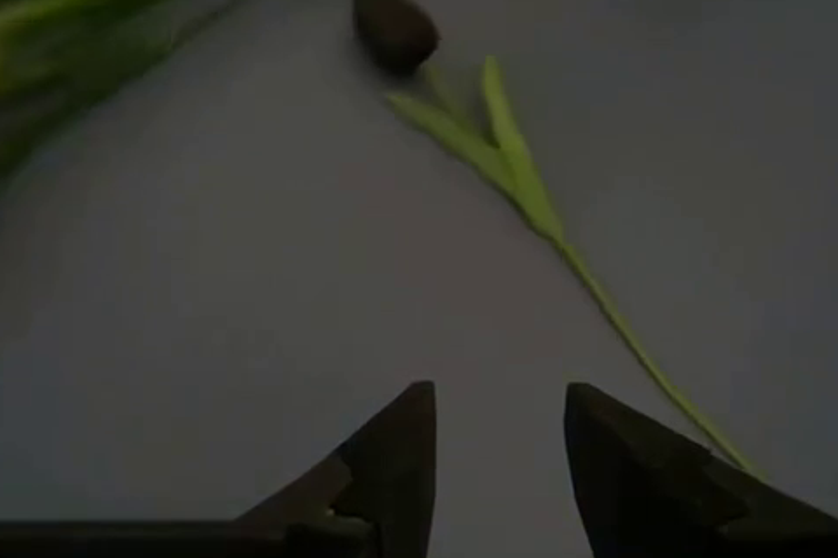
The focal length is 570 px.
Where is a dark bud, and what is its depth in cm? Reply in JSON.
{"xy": [398, 32], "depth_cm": 27.0}
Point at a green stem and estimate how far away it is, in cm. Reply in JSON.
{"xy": [681, 401], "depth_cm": 29.5}
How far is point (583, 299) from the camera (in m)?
0.29
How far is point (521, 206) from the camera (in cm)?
29.3
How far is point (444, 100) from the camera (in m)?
0.30
